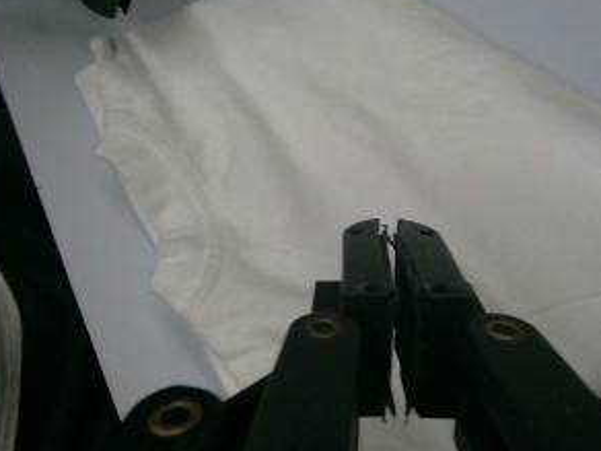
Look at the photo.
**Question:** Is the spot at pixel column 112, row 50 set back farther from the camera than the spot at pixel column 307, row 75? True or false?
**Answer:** true

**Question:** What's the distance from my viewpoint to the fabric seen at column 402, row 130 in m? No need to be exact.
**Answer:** about 0.19 m

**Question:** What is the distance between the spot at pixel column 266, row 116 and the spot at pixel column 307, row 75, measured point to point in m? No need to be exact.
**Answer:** about 0.03 m

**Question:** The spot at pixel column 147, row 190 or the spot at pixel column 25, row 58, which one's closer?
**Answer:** the spot at pixel column 147, row 190

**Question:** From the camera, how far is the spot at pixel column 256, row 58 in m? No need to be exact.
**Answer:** about 0.24 m

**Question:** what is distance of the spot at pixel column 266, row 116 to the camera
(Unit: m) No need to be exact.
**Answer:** about 0.22 m

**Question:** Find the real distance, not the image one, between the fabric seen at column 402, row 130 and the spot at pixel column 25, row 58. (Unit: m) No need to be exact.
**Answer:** about 0.25 m

